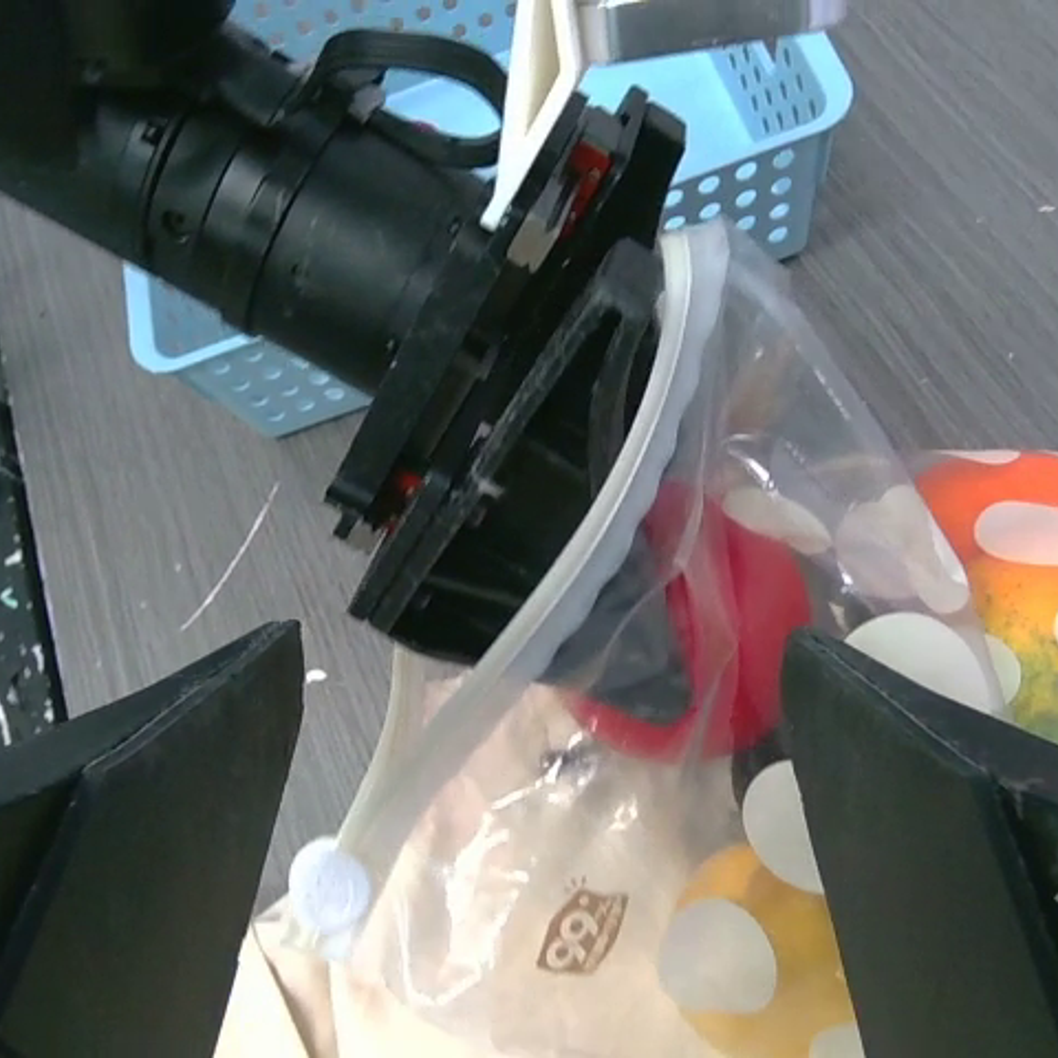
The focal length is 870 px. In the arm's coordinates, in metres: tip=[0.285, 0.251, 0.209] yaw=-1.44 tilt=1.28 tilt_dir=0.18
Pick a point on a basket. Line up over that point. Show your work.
Basket: pixel (761, 109)
Where the gripper would land: (631, 786)
Error right in the image ≈ 0.073 m
Error up in the image ≈ 0.290 m
Image right, in the arm's axes = (cos(yaw), sin(yaw)) = (cos(-1.44), sin(-1.44)) = (0.130, -0.991)
Image up, in the arm's axes = (-sin(yaw), cos(yaw)) = (0.991, 0.130)
Move = error right * image right + error up * image up = 0.073 * (0.130, -0.991) + 0.290 * (0.991, 0.130) = (0.297, -0.035) m
New position = tip + move = (0.285, 0.251) + (0.297, -0.035) = (0.582, 0.216) m
Distance to move = sqrt(0.297^2 + (-0.035)^2) = 0.299 m
Lined up already (within 0.02 m)? 0.299 >= 0.02, so no
